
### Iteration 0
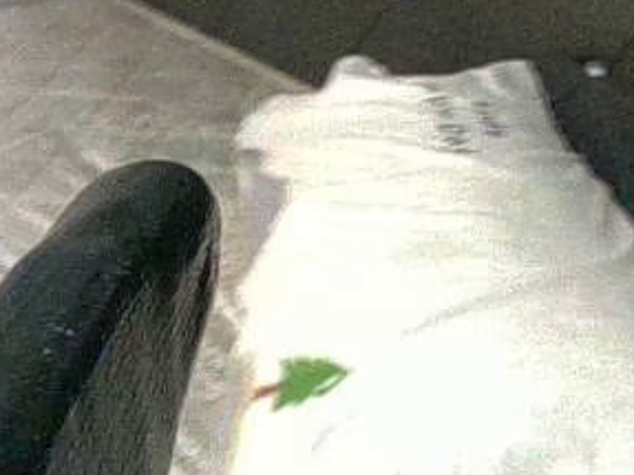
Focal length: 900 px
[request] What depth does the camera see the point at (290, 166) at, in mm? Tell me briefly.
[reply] Approximately 753 millimeters.
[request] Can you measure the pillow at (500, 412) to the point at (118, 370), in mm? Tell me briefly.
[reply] Just about 450 millimeters.
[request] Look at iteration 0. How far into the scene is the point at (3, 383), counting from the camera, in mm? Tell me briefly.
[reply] 68 millimeters.
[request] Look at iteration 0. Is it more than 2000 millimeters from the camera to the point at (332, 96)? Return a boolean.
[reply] False

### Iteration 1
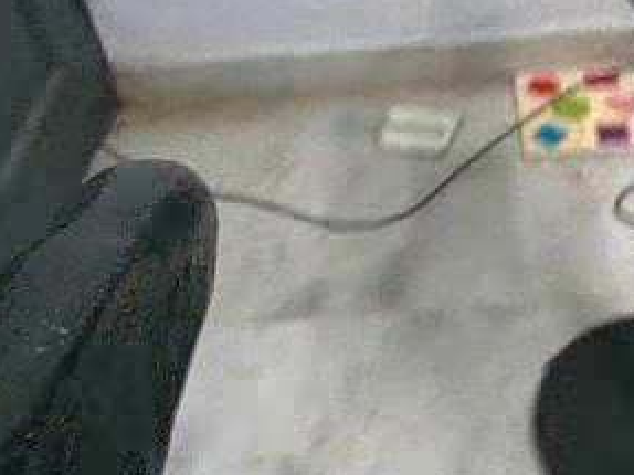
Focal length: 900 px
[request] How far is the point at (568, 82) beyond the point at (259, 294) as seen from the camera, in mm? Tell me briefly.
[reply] It's 173 millimeters deeper.

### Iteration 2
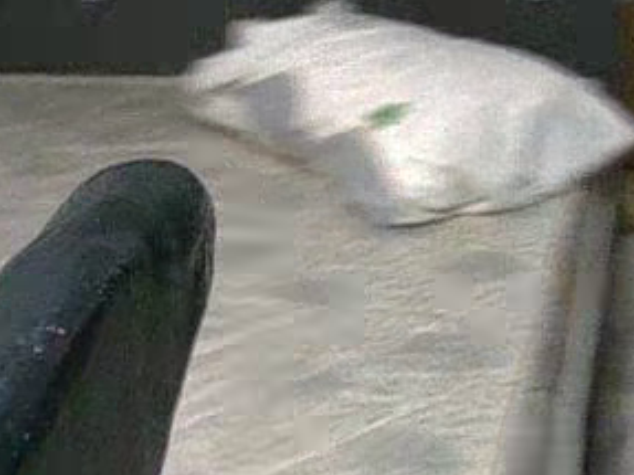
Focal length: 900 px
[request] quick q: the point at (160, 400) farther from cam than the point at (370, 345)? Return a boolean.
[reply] False
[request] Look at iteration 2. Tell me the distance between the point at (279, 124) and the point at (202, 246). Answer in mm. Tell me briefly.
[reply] About 961 millimeters apart.
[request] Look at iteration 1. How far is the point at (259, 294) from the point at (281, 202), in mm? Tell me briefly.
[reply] Straight line: 159 millimeters.
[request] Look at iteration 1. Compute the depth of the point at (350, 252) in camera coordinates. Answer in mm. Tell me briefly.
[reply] Estimated at 1128 millimeters.
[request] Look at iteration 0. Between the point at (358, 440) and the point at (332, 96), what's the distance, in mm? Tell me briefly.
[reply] My estimate is 413 millimeters.
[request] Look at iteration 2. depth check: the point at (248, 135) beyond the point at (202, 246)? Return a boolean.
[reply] True
